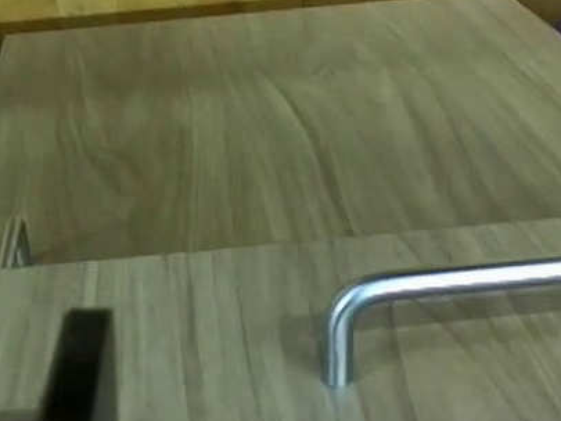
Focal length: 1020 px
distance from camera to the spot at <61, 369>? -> Depth: 134 millimeters.
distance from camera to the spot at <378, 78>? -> Depth: 752 millimeters.
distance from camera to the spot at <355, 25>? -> Depth: 855 millimeters.
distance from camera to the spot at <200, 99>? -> Depth: 712 millimeters.
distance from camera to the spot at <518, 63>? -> Depth: 765 millimeters.
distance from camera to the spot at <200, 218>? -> Depth: 559 millimeters.
